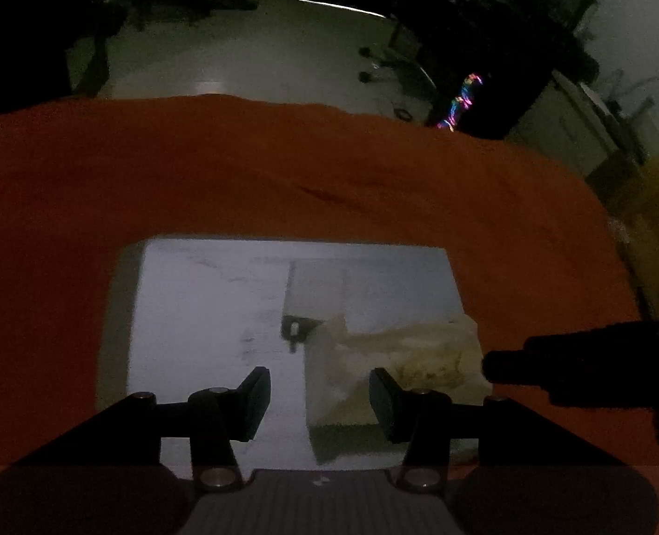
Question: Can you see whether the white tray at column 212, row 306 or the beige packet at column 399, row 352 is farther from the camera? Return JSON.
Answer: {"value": "white tray"}

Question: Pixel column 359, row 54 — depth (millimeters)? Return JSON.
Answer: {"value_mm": 1619}

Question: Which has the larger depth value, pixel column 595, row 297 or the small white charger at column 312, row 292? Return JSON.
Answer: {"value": "pixel column 595, row 297"}

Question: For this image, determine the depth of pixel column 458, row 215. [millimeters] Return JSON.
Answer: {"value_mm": 484}

